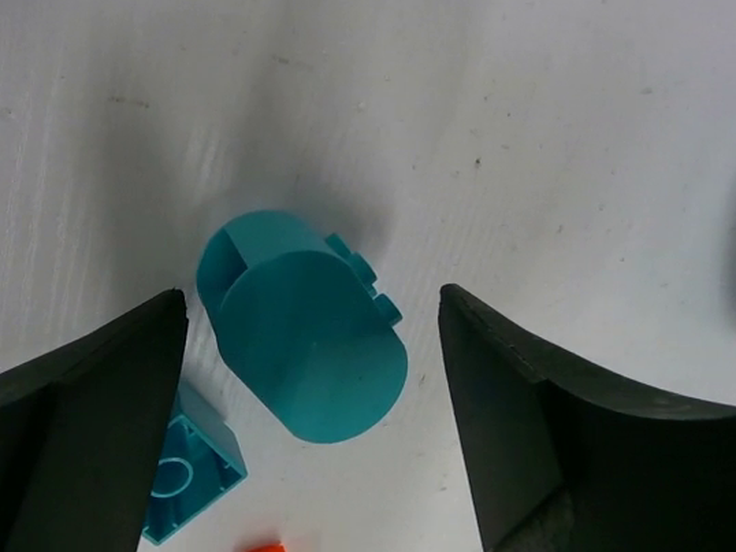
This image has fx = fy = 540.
1. Is the rounded teal lego seen at (x=301, y=343)'s width under 70 mm?
A: Yes B: No
A
2. Tell me how far it is between the rounded teal lego seen at (x=301, y=343) and the small teal brick seen at (x=186, y=480).
A: 53 mm B: 107 mm
A
3. Work out how long the rounded teal lego seen at (x=301, y=343) is.
A: 139 mm B: 570 mm C: 281 mm D: 68 mm
D
4. So how far away from us is the small teal brick seen at (x=186, y=480) in this picture?
A: 262 mm B: 146 mm
B
5. what depth is the rounded teal lego seen at (x=301, y=343) at
A: 198 mm B: 294 mm C: 133 mm D: 437 mm
C
